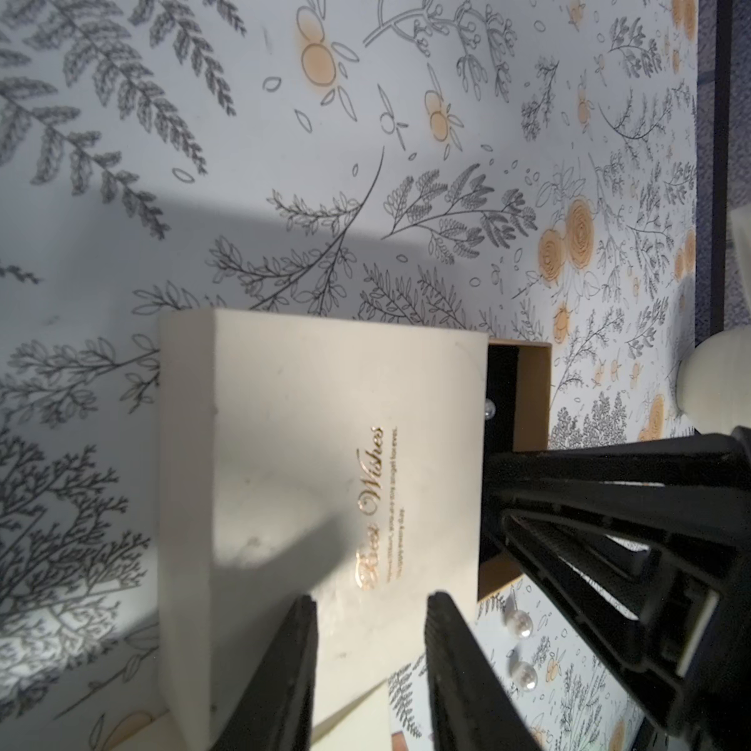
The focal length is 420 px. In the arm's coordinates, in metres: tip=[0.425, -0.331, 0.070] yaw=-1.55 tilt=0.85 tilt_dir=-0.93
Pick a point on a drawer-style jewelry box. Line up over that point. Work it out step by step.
Drawer-style jewelry box: at (319, 486)
Where the gripper would land: (339, 596)
Gap right in the picture ~ -0.006 m
Gap up in the picture ~ 0.027 m
Picture right, in the arm's axes = (cos(yaw), sin(yaw)) = (cos(-1.55), sin(-1.55)) = (0.021, -1.000)
Picture up, in the arm's axes = (-sin(yaw), cos(yaw)) = (1.000, 0.021)
Move = gap right * picture right + gap up * picture up = -0.006 * (0.021, -1.000) + 0.027 * (1.000, 0.021) = (0.027, 0.007) m
Target = tip + move = (0.425, -0.331) + (0.027, 0.007) = (0.452, -0.324) m
Length of the move = sqrt(0.027**2 + 0.007**2) = 0.028 m
Lined up to begin with (within 0.02 m)? 0.028 >= 0.02, so no
